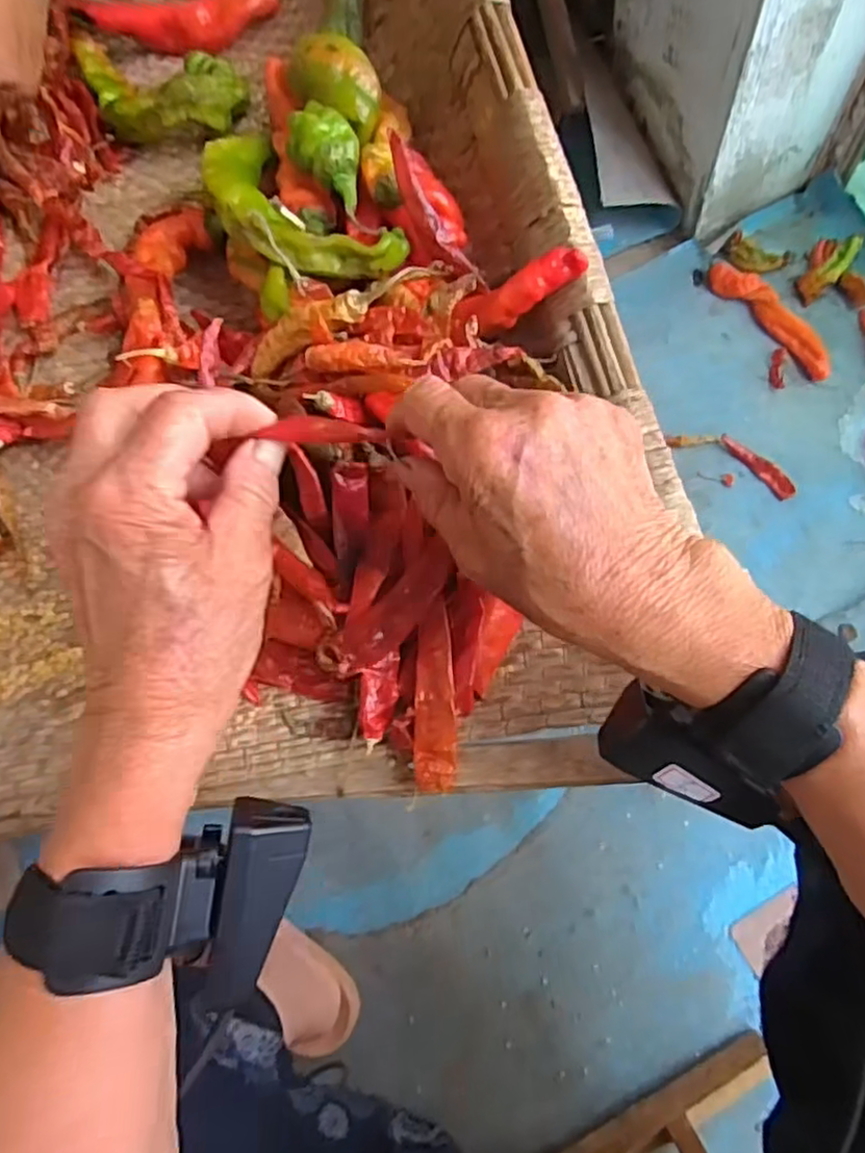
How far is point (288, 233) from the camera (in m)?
0.35
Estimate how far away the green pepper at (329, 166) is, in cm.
36.4
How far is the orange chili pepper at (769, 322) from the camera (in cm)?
86.0
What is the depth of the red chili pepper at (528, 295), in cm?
34.5
